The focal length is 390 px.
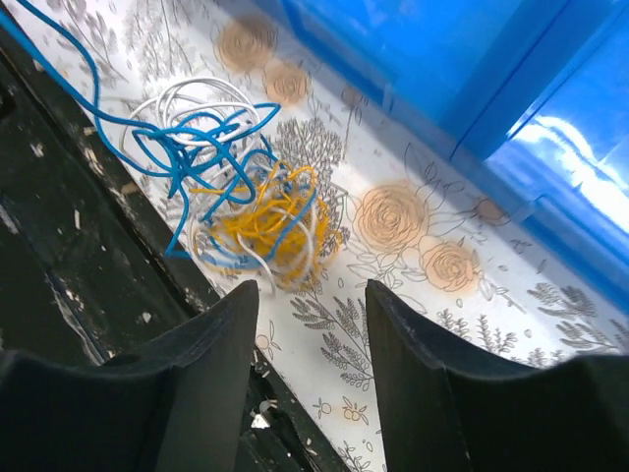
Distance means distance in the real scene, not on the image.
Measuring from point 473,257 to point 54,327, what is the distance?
0.27 meters

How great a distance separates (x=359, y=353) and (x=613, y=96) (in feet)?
0.63

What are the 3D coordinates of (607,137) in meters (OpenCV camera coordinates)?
(0.154, -0.054, 0.201)

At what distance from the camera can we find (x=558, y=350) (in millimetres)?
198

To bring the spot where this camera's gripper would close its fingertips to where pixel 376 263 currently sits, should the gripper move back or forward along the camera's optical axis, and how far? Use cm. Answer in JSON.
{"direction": "forward", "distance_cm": 7.0}

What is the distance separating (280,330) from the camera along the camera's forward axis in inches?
8.90

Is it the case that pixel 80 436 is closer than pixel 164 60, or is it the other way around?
pixel 80 436

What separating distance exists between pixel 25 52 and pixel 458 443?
380 millimetres

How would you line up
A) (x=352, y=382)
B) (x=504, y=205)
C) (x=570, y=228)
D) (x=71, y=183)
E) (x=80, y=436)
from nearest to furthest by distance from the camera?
(x=80, y=436)
(x=570, y=228)
(x=504, y=205)
(x=352, y=382)
(x=71, y=183)

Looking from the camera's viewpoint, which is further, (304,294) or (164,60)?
(164,60)

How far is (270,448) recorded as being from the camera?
22.5 centimetres

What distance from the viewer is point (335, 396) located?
0.22 meters

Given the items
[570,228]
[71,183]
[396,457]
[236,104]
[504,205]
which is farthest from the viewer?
[71,183]

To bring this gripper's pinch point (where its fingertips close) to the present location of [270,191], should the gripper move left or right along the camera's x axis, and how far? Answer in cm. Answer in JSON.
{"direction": "left", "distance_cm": 2.5}

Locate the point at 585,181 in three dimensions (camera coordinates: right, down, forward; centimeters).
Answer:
(14.2, -3.1, 20.1)

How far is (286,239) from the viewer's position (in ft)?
0.75

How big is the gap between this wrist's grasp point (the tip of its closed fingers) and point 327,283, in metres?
0.07

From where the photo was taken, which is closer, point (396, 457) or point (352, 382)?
point (396, 457)

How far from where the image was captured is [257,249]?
23.3 centimetres

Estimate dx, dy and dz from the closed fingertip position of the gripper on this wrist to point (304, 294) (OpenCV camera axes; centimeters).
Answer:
(-0.5, 1.2, 7.6)

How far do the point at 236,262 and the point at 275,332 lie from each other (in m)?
0.05

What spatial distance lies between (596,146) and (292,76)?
175mm

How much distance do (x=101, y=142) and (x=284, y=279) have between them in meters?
0.17

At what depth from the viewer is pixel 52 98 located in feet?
0.94

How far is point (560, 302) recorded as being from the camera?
0.20 metres

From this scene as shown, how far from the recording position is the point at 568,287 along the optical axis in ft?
0.66

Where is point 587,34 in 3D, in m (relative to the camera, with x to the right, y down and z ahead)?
(0.080, -0.060, 0.112)
